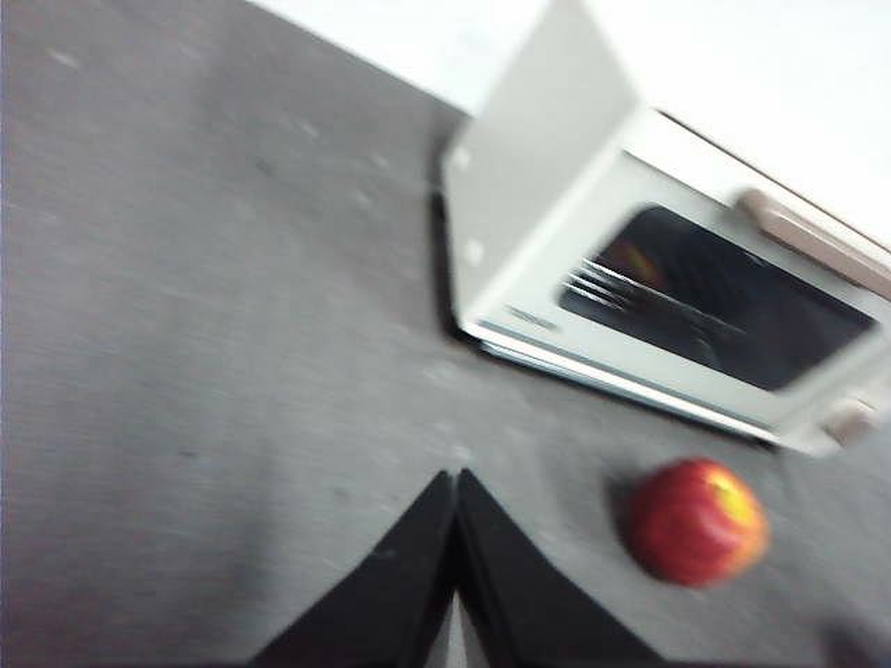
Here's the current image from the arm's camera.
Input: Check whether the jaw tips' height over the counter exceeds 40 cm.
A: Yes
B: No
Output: B
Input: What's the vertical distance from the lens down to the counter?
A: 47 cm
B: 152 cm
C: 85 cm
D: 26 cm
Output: D
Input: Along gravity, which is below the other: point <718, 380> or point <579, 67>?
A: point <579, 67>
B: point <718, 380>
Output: B
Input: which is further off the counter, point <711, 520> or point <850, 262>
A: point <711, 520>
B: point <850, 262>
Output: B
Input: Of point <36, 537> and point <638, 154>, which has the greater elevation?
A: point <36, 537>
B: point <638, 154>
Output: B
